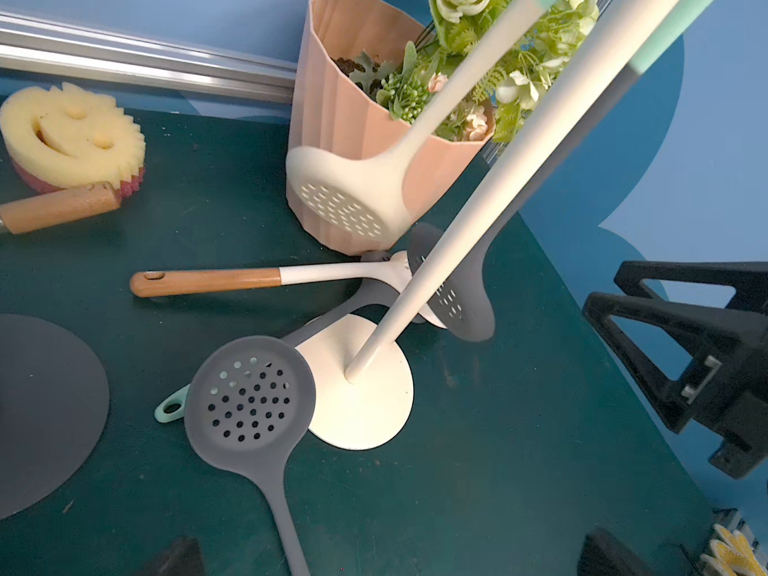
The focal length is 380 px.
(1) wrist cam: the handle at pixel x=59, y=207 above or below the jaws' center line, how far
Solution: Estimate: 1.1 inches up.
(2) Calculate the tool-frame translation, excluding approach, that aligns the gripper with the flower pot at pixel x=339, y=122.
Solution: In the gripper frame, pointing the fingers straight at the flower pot at pixel x=339, y=122 calls for a shift of 1.7 inches left and 3.3 inches up.
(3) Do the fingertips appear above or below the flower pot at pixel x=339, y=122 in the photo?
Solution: In the photo, the fingertips are below the flower pot at pixel x=339, y=122.
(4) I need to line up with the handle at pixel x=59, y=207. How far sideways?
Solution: 10.4 inches left to line up with the handle at pixel x=59, y=207.
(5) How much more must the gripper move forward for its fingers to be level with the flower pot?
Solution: 11.6 inches.
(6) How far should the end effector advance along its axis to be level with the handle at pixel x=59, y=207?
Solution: The handle at pixel x=59, y=207: 9.8 inches.
